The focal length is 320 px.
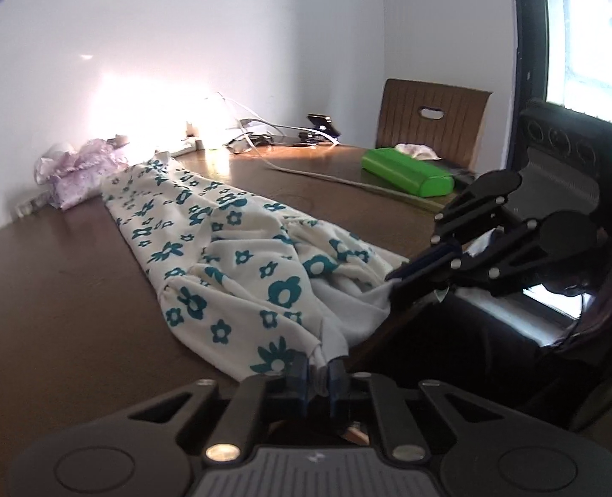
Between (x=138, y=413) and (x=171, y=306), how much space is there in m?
0.15

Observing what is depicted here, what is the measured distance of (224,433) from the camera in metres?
0.06

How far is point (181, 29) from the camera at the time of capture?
0.69 meters

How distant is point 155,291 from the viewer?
0.834ft

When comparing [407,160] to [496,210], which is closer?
[496,210]

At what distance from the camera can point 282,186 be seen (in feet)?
1.54

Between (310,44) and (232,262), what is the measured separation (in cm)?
108.5

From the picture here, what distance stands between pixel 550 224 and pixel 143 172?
0.51m

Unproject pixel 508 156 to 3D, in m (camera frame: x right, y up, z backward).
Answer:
(0.807, 0.397, -1.060)

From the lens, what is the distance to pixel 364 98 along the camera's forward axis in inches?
50.33

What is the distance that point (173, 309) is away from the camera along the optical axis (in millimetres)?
207

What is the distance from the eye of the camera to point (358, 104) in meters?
1.27

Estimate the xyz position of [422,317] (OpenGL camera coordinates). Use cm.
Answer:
(8.7, -5.0, -22.4)

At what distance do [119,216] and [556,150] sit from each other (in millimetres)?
491

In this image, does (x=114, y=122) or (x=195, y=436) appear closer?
(x=195, y=436)

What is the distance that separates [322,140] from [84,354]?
671mm

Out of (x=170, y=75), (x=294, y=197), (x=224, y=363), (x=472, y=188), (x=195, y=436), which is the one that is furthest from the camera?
(x=170, y=75)

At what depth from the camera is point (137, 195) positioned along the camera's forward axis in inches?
16.51

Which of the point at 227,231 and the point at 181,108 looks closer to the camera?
the point at 227,231

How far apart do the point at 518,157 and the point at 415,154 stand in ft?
2.04

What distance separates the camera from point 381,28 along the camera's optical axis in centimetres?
116.3

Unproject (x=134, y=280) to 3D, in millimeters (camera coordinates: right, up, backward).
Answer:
(-166, -27, -274)

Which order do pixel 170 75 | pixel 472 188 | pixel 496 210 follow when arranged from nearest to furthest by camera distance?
pixel 496 210
pixel 472 188
pixel 170 75
